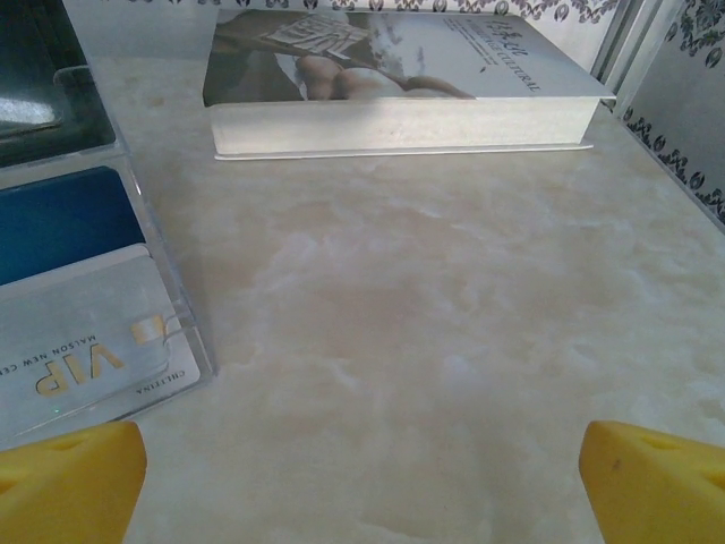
[INFO] true distance the silver card located at (79, 363) to the spot at (421, 348): 13.3 centimeters
[INFO] the blue card located at (62, 221) distance from viewpoint: 14.9 centimeters
[INFO] estimated depth of the silver card located at (79, 363): 15.4 centimeters
[INFO] the blue card located at (62, 221) / the spot at (421, 184) distance: 19.8 centimeters
[INFO] the spot at (308, 130) camera depth: 27.9 centimeters
